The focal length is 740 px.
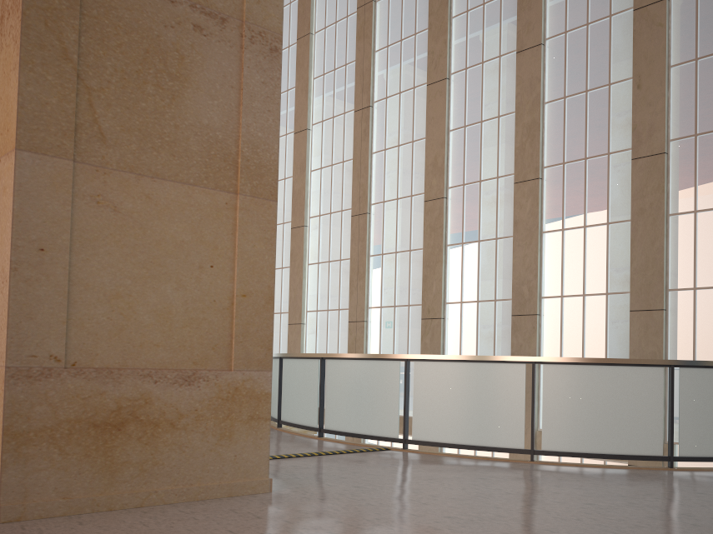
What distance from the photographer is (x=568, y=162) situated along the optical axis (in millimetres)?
18655

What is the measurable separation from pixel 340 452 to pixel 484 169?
10777 mm

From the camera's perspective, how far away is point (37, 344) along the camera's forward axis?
710 centimetres

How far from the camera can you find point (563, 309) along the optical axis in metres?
18.3

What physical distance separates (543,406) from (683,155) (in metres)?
7.63

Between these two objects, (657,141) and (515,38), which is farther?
(515,38)

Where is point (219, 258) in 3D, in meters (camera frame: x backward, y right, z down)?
(-8.55, -1.57, -0.09)

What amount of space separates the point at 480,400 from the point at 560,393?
1360 millimetres

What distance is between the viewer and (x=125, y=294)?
7.77 m

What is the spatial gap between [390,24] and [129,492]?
1995cm

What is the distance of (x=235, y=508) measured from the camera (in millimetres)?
7638

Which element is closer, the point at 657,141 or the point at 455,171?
the point at 657,141

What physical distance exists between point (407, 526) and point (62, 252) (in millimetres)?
4320

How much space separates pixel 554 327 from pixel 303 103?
44.3 feet

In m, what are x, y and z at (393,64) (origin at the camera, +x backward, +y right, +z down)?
(-24.09, 1.17, -6.39)

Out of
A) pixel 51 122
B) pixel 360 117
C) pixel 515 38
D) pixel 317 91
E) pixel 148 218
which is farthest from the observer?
pixel 317 91

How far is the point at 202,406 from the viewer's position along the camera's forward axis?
8.19 meters

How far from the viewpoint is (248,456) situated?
28.0 ft

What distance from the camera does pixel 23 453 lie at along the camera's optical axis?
22.7 ft

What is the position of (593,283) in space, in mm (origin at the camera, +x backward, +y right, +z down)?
(-17728, 5696, 405)

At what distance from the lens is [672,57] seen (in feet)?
55.6

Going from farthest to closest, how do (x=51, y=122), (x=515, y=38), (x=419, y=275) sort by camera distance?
(x=419, y=275) → (x=515, y=38) → (x=51, y=122)

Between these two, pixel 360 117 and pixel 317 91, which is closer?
pixel 360 117
